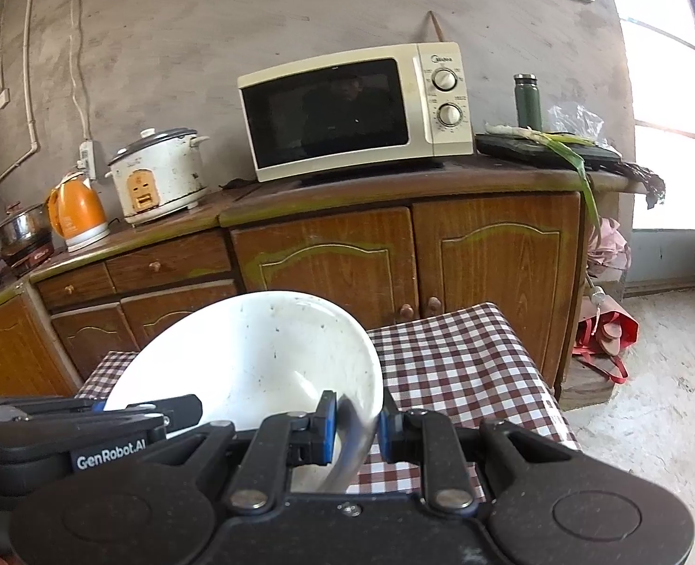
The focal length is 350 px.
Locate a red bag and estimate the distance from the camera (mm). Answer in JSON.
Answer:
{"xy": [605, 336], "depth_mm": 870}

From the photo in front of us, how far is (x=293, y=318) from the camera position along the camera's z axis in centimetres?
17.5

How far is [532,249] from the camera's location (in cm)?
65.7

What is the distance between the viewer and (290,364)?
0.586ft

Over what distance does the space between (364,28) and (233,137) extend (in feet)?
1.85

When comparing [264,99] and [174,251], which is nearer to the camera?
[264,99]

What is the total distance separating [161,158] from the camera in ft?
2.54

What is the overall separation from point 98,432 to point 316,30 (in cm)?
118.8

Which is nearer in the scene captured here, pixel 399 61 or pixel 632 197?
pixel 399 61

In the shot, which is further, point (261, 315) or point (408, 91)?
point (408, 91)

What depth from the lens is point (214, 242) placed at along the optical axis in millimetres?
725

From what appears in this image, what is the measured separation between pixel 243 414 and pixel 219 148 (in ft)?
3.70

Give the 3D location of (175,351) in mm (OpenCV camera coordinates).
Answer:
(-96, 37, 176)

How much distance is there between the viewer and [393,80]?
61.1 centimetres

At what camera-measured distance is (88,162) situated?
1.08m

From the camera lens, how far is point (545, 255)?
25.96 inches

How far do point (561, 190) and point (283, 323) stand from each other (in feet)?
2.17

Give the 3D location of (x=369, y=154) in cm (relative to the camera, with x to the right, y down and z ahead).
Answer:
(4.4, -26.3, 68.4)
